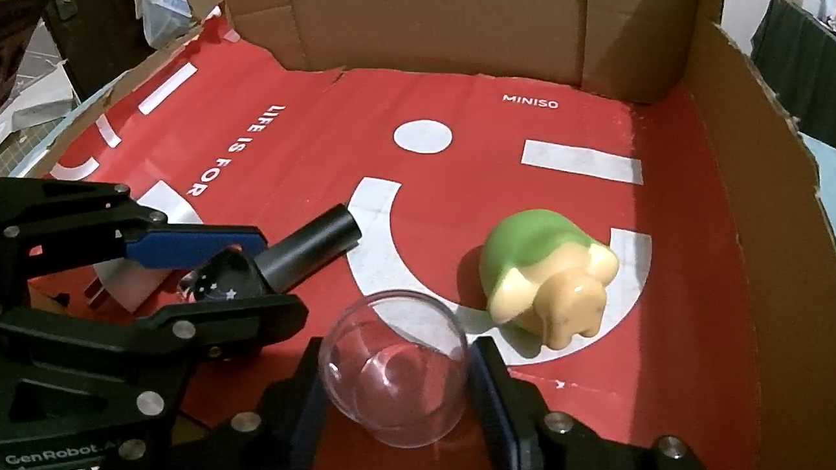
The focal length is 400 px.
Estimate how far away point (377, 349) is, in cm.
11.1
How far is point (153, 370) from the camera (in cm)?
8.6
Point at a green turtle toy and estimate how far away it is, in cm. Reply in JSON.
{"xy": [547, 276], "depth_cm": 10.9}
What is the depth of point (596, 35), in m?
0.192
